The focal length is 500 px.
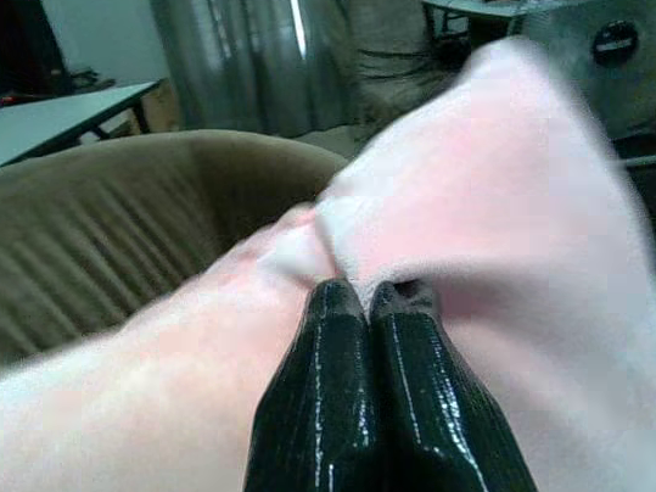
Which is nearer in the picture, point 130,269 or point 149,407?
point 149,407

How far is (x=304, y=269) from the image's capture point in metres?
0.114

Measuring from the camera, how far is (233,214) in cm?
81.3

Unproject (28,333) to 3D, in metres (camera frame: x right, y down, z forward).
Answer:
(-0.365, 0.106, 0.599)

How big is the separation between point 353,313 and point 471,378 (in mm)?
19

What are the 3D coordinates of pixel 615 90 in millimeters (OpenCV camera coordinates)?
(667, -360, 1175)

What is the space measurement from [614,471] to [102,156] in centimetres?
80.2

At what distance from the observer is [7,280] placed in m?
0.605

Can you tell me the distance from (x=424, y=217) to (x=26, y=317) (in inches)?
25.25

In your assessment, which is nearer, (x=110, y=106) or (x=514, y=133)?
(x=514, y=133)

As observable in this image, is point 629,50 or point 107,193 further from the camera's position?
point 629,50

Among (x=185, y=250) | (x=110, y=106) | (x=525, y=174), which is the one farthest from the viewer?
(x=110, y=106)

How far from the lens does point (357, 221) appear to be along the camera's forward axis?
109 mm

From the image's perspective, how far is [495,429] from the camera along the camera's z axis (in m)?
0.061

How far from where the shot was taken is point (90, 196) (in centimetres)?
72.2

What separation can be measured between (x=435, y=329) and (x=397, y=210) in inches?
1.48

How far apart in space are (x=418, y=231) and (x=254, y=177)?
2.402 feet

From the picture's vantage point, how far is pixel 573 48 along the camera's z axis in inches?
45.23

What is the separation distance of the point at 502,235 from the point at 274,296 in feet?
0.169

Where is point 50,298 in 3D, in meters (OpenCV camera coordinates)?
(-0.357, 0.068, 0.633)

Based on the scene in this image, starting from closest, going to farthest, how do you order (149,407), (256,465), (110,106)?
(256,465) < (149,407) < (110,106)

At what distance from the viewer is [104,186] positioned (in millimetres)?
739

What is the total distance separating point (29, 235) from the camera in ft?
2.128
